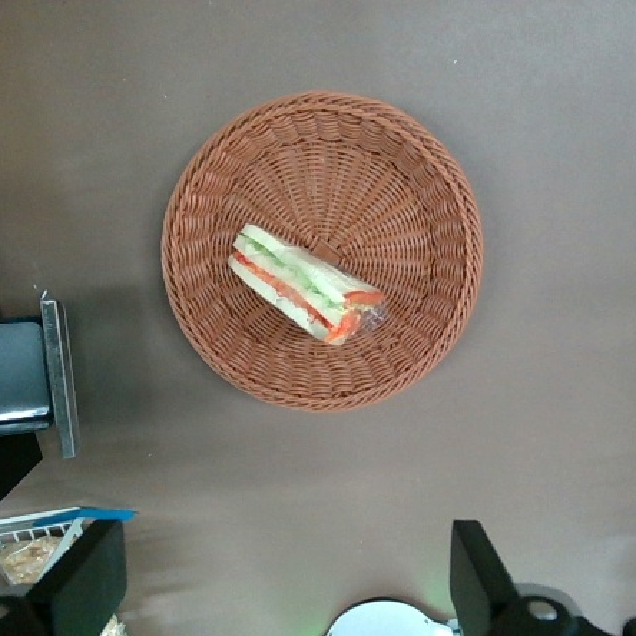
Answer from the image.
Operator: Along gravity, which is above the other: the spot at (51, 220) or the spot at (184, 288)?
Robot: The spot at (184, 288).
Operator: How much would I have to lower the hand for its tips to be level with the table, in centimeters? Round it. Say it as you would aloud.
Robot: Forty-three centimetres.
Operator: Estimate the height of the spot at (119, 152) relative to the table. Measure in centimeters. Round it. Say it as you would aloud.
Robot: Zero centimetres.
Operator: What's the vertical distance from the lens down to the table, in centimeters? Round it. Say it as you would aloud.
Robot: Fifty-six centimetres.
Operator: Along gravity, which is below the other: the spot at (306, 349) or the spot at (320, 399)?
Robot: The spot at (306, 349).
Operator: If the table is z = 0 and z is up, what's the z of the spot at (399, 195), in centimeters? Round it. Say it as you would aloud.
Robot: Two centimetres.
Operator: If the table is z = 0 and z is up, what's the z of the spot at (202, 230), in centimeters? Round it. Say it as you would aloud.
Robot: Three centimetres.
